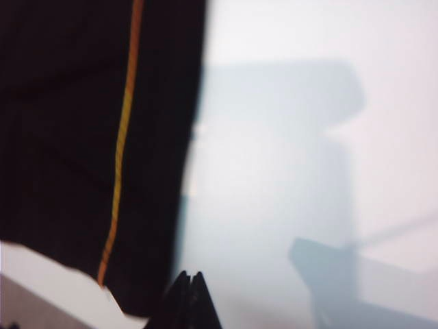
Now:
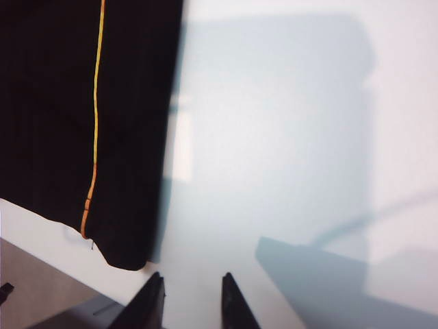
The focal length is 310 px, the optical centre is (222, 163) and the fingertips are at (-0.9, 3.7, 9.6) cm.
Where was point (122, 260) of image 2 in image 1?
[137, 307]
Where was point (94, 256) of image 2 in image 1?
[110, 305]
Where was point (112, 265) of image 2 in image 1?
[127, 314]
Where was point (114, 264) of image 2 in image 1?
[129, 312]
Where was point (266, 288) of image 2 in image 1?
out of view
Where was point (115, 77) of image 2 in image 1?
[136, 146]
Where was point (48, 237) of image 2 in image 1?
[65, 284]
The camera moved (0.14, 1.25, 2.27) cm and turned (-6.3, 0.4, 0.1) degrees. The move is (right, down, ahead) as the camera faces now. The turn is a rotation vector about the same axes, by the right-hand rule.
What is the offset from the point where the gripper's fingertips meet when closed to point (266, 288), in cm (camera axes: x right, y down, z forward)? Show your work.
Match in image 1: out of view, so can't triangulate
Estimated depth ≈ 13.3 cm
Right of the camera = (x − centre x) × depth ÷ focal length = (266 − 222) × 13.3 ÷ 310 = 1.9 cm
Down from the camera = (y − centre y) × depth ÷ focal length = (288 − 163) × 13.3 ÷ 310 = 5.4 cm
From the fingertips = (right, down, depth) − fingertips = (1.9, 5.4, 13.3) − (-0.9, 3.7, 9.6) = (2.8, 1.7, 3.7) cm
Would closing now pinch that exact spot? no
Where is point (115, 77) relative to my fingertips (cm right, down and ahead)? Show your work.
Match in image 1: (136, 146)
Lens distortion: small
Corrected for the turn = (136, 146) rotated by (6.3, -0.4, -0.1) degrees = (133, 112)
Parallax in y = 112 − 77 = 35 px
Pixels from centre = 112 − 163 = -51 px
Depth = (focal length × move down − pixels from centre × move ahead) ÷ parallax = (310 × 1.25 − (-51) × 2.27) ÷ 35 = (387.5 − (-115.77)) ÷ 35 = 503.27 ÷ 35 = 14.4 cm
Right of the camera = (x − centre x) × depth ÷ focal length = (115 − 222) × 14.4 ÷ 310 = -5.0 cm
Down from the camera = (y − centre y) × depth ÷ focal length = (77 − 163) × 14.4 ÷ 310 = -4.0 cm
From the fingertips = (right, down, depth) − fingertips = (-5.0, -4.0, 14.4) − (-0.9, 3.7, 9.6) = (-4.1, -7.7, 4.8) cm
Would closing now pinch that exact spot? no
